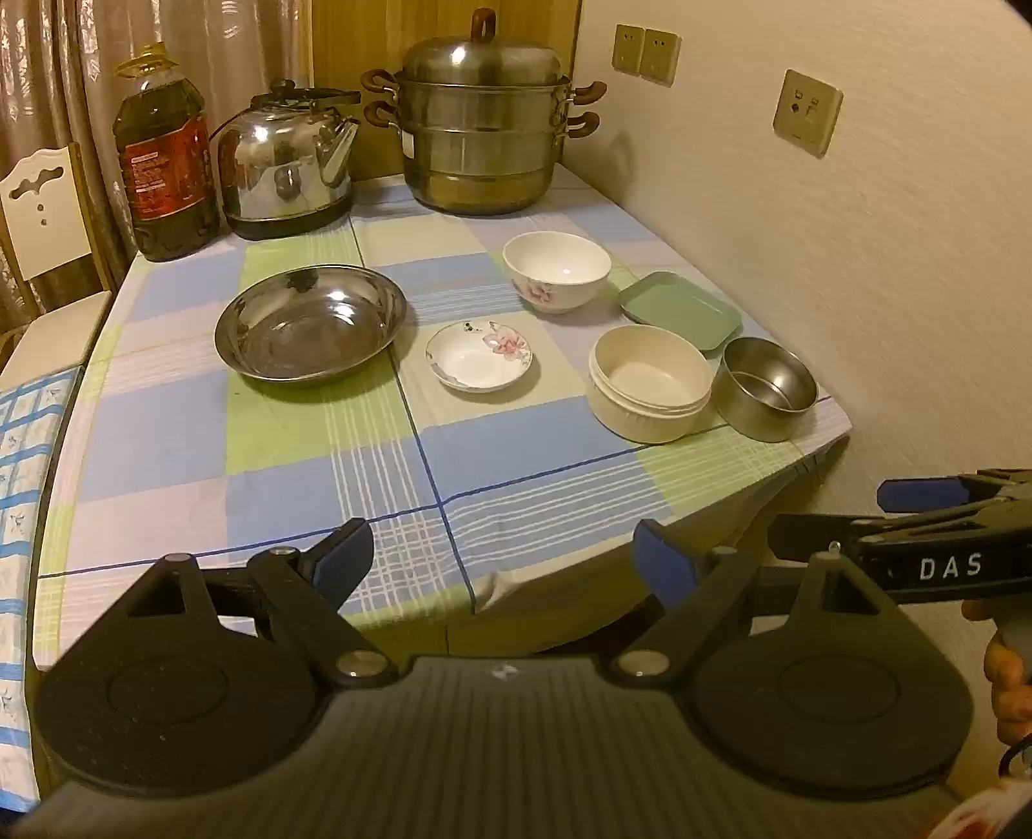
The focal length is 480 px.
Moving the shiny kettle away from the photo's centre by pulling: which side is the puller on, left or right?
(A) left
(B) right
A
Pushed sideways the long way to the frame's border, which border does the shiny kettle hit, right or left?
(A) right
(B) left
A
